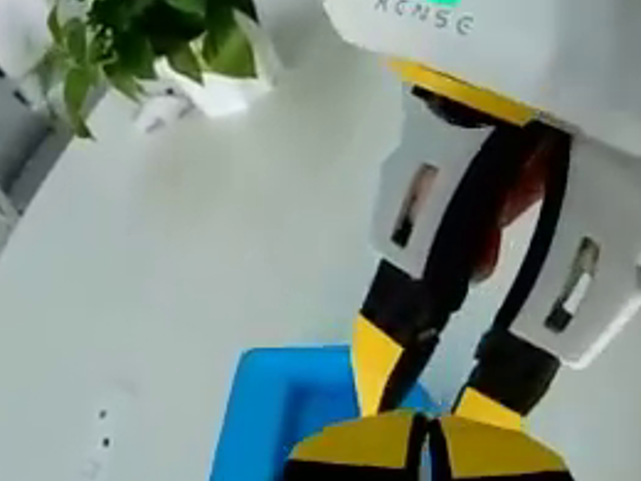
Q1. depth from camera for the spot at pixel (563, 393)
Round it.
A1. around 28 centimetres

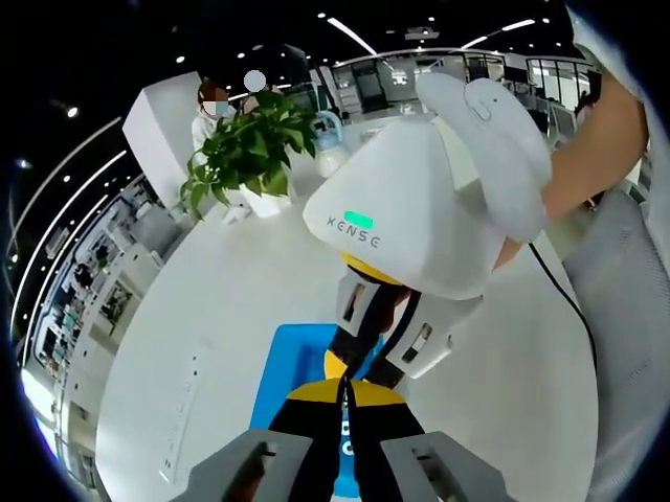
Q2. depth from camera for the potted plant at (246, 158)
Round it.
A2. around 41 centimetres

